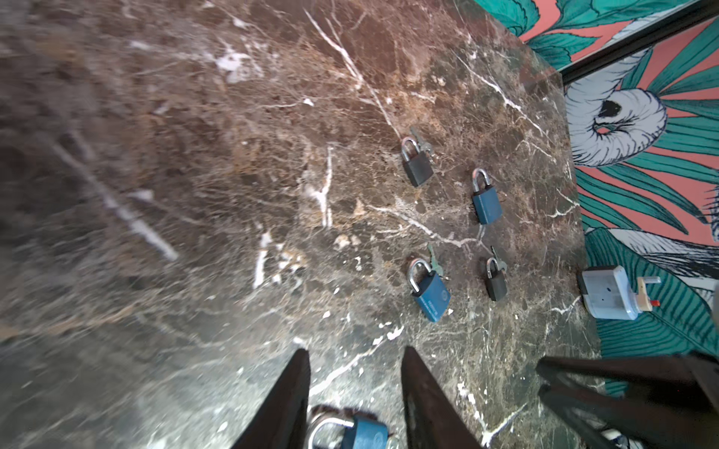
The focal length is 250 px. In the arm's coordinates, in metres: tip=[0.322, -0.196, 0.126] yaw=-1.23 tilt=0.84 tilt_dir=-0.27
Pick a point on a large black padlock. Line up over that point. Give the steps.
Large black padlock: at (418, 165)
Spot straight below the gripper: (266, 316)
Error right in the image: about 0.151 m
Error up in the image: about 0.136 m
Image right, in the arm's axes = (cos(yaw), sin(yaw)) = (cos(-1.23), sin(-1.23)) = (0.334, -0.942)
Image up, in the arm's axes = (-sin(yaw), cos(yaw)) = (0.942, 0.334)
Move = error right * image right + error up * image up = 0.151 * (0.334, -0.942) + 0.136 * (0.942, 0.334) = (0.179, -0.097) m
New position = tip + move = (0.322, -0.196) + (0.179, -0.097) = (0.501, -0.293) m
Distance to move = sqrt(0.179^2 + (-0.097)^2) = 0.204 m
Already lined up (within 0.02 m)? 0.204 >= 0.02, so no
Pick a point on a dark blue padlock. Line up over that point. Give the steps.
Dark blue padlock: at (485, 198)
Spot straight below the gripper: (266, 316)
Error right in the image: about 0.272 m
Error up in the image: about 0.117 m
Image right, in the arm's axes = (cos(yaw), sin(yaw)) = (cos(-1.23), sin(-1.23)) = (0.334, -0.942)
Image up, in the arm's axes = (-sin(yaw), cos(yaw)) = (0.942, 0.334)
Move = error right * image right + error up * image up = 0.272 * (0.334, -0.942) + 0.117 * (0.942, 0.334) = (0.201, -0.217) m
New position = tip + move = (0.322, -0.196) + (0.201, -0.217) = (0.523, -0.413) m
Distance to move = sqrt(0.201^2 + (-0.217)^2) = 0.296 m
Already lined up (within 0.02 m)? 0.296 >= 0.02, so no
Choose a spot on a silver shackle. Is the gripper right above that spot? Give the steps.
Silver shackle: at (418, 260)
Spot straight below the gripper: (266, 316)
Error right in the image: about 0.150 m
Error up in the image: about 0.039 m
Image right, in the arm's axes = (cos(yaw), sin(yaw)) = (cos(-1.23), sin(-1.23)) = (0.334, -0.942)
Image up, in the arm's axes = (-sin(yaw), cos(yaw)) = (0.942, 0.334)
Move = error right * image right + error up * image up = 0.150 * (0.334, -0.942) + 0.039 * (0.942, 0.334) = (0.087, -0.128) m
New position = tip + move = (0.322, -0.196) + (0.087, -0.128) = (0.409, -0.324) m
Distance to move = sqrt(0.087^2 + (-0.128)^2) = 0.155 m
Lined up (within 0.02 m)? 0.155 >= 0.02, so no
